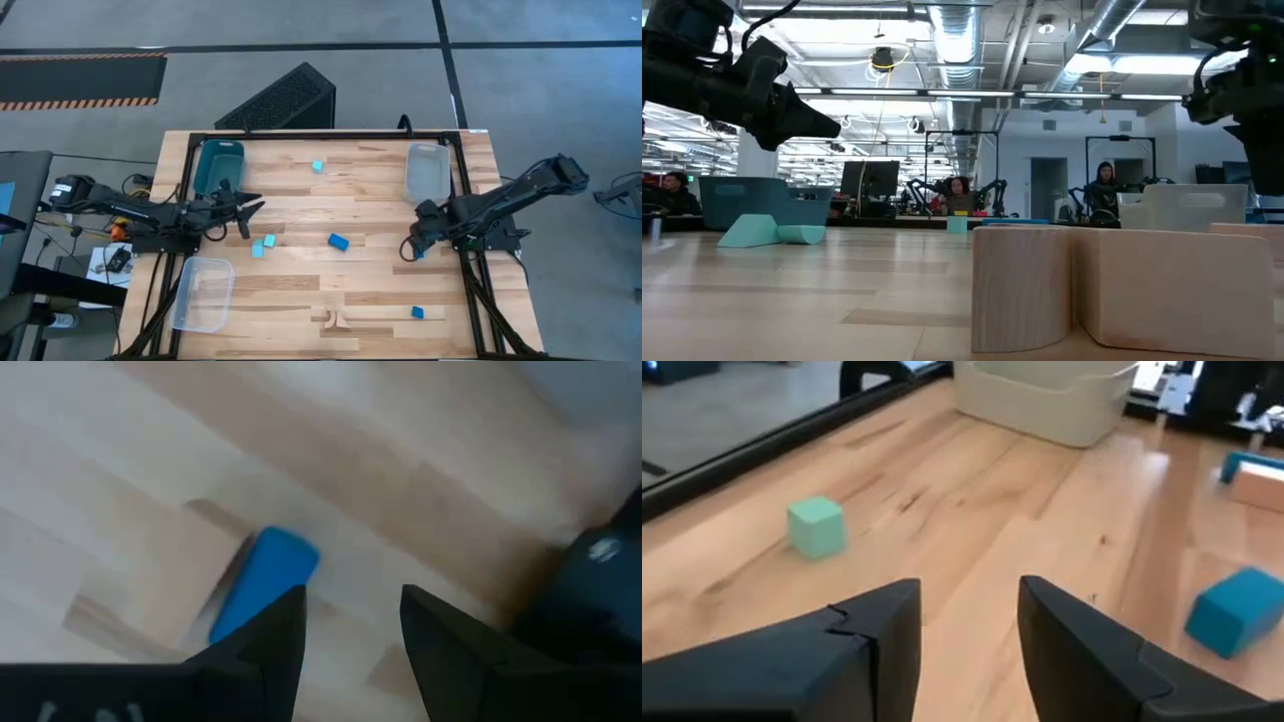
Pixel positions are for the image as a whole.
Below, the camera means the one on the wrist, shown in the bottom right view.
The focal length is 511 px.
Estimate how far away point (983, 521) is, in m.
0.41
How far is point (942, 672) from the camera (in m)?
0.27
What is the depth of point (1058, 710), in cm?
8.1
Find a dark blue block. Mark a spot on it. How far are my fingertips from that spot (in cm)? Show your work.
Where the fingertips would meet: pixel (969, 601), depth ≈ 11.0 cm
Dark blue block: pixel (1239, 609), depth ≈ 28.2 cm
Ahead = object depth - fingertip depth = 28.2 - 11.0 = 17.2 cm
Right of the fingertips ≈ 16.7 cm
Down from the fingertips ≈ 3.6 cm
Total distance = √(ahead² + right² + down²) = √(17.2² + 16.7² + 3.6²) = 24.2 cm
